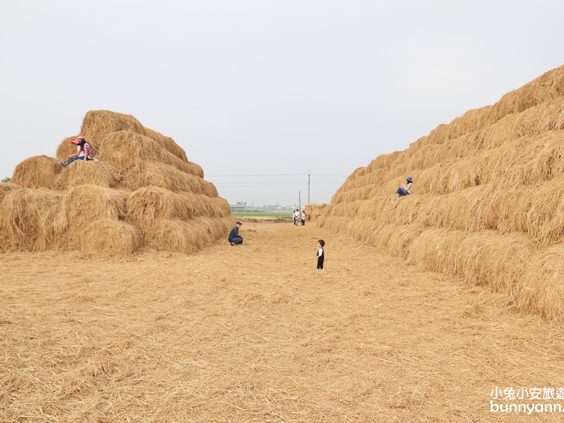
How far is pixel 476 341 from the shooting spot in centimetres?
367

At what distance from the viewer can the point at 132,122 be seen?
14616mm

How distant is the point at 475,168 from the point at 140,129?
14.4m

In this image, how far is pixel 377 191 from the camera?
17.5 metres

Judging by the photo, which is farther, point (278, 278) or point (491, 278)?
point (278, 278)

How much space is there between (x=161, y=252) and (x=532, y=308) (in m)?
10.0

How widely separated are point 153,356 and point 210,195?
1603 centimetres

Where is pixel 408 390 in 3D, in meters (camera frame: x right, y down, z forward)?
(1.17, 1.65, 2.73)

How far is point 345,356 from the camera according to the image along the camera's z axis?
3.42m

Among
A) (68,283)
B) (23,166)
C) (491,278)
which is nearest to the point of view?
(491,278)

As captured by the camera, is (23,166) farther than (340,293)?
Yes

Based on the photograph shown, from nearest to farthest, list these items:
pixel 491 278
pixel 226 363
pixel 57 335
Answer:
pixel 226 363 < pixel 57 335 < pixel 491 278

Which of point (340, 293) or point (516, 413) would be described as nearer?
point (516, 413)

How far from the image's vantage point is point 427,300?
5.39 m

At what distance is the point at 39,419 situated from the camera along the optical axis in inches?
95.8

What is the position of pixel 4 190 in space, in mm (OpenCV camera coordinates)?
(-9186, -694, 10461)

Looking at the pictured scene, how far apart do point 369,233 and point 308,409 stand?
36.9 feet

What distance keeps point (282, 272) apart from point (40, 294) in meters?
5.01

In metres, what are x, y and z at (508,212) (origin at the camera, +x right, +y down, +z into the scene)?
(4.47, 0.01, 5.74)

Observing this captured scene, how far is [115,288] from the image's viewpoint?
6299mm

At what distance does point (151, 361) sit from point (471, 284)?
5.77 metres

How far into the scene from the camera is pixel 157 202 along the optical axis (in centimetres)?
1103

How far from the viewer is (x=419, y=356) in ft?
11.0
